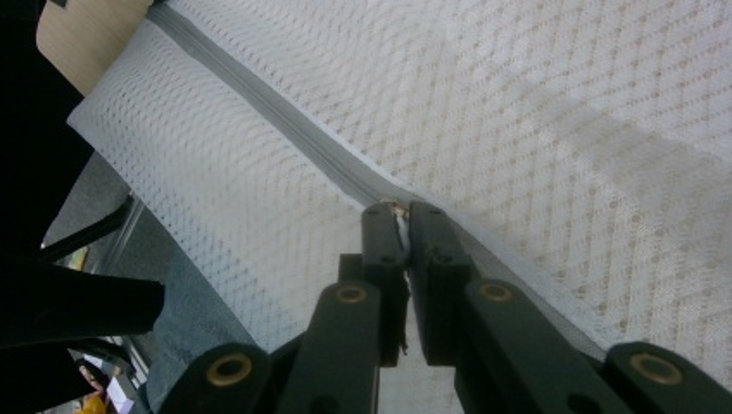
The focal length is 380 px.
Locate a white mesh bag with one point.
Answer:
[561, 128]

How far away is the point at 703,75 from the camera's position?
0.12 metres

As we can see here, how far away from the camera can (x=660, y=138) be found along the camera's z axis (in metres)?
0.12

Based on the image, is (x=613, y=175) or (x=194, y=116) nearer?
(x=613, y=175)

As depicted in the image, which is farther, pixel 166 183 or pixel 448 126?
pixel 166 183

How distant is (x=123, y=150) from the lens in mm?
213

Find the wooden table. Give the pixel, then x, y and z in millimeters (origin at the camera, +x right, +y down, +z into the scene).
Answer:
(82,35), at (-197, -119, 259)

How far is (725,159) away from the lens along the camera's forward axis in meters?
0.11

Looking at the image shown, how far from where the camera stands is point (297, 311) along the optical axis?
0.16m

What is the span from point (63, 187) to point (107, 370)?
603 millimetres

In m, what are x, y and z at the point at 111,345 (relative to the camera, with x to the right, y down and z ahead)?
(-0.790, 0.433, 1.158)

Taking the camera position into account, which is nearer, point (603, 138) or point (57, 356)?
point (603, 138)

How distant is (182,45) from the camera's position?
0.721 feet

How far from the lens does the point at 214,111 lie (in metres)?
0.20

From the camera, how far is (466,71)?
150mm

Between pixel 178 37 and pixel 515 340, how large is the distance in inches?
9.65

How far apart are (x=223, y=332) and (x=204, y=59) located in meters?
0.17

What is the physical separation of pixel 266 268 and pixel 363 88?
9.3cm

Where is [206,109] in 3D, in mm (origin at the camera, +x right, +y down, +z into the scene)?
(-85, -52, 199)
